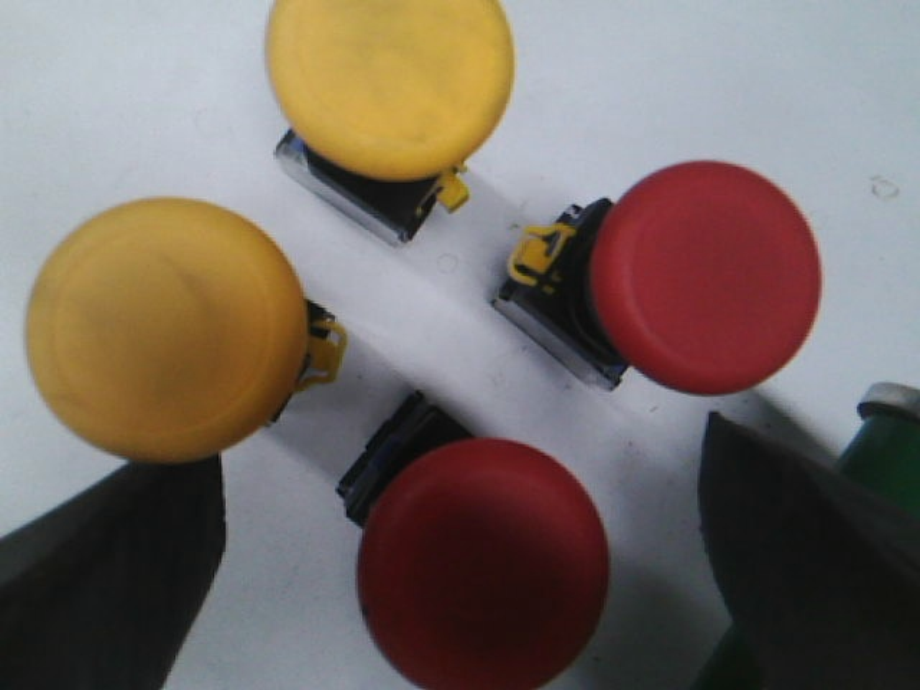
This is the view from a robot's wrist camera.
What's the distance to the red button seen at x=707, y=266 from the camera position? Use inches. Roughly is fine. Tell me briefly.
Measured from the camera, the red button seen at x=707, y=266 is 4 inches away.

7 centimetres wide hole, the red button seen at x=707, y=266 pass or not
yes

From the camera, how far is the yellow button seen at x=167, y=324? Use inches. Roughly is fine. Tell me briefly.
Along the camera's viewing axis, the yellow button seen at x=167, y=324 is 4 inches out.

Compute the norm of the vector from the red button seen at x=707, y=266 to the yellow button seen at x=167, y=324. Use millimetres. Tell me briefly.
Straight-line distance, the red button seen at x=707, y=266 to the yellow button seen at x=167, y=324: 82 millimetres.

